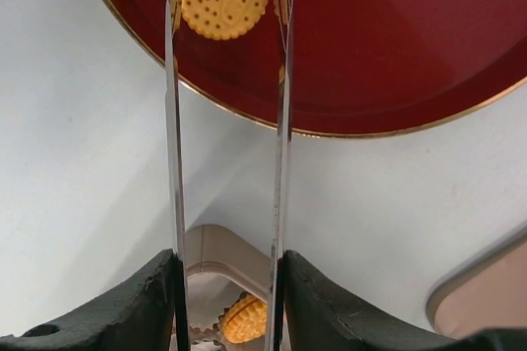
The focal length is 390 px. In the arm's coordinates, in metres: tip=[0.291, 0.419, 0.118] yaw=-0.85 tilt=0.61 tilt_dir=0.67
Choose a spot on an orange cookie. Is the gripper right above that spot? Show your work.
Orange cookie: pixel (224, 2)
Spot straight below the gripper: (226, 196)
Gap right in the picture ≈ 0.001 m
Gap up in the picture ≈ 0.106 m
Picture right, in the arm's axes = (cos(yaw), sin(yaw)) = (cos(-0.85), sin(-0.85)) = (0.660, -0.751)
Picture up, in the arm's axes = (-sin(yaw), cos(yaw)) = (0.751, 0.660)
Move = gap right × picture right + gap up × picture up = 0.001 × (0.660, -0.751) + 0.106 × (0.751, 0.660) = (0.080, 0.069) m
Target = tip + move = (0.291, 0.419) + (0.080, 0.069) = (0.371, 0.488) m
Length of the move = √(0.080² + 0.069²) = 0.106 m
Lined up (within 0.02 m)? 0.106 ≥ 0.02, so no
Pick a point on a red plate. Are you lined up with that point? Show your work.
Red plate: pixel (403, 50)
Spot straight below the gripper: (226, 196)
Gap right in the picture ≈ 0.100 m
Gap up in the picture ≈ 0.084 m
Picture right, in the arm's axes = (cos(yaw), sin(yaw)) = (cos(-0.85), sin(-0.85)) = (0.660, -0.751)
Picture up, in the arm's axes = (-sin(yaw), cos(yaw)) = (0.751, 0.660)
Move = gap right × picture right + gap up × picture up = 0.100 × (0.660, -0.751) + 0.084 × (0.751, 0.660) = (0.129, -0.020) m
Target = tip + move = (0.291, 0.419) + (0.129, -0.020) = (0.420, 0.399) m
Length of the move = √(0.129² + (-0.020)²) = 0.131 m
Lined up (within 0.02 m)? 0.131 ≥ 0.02, so no
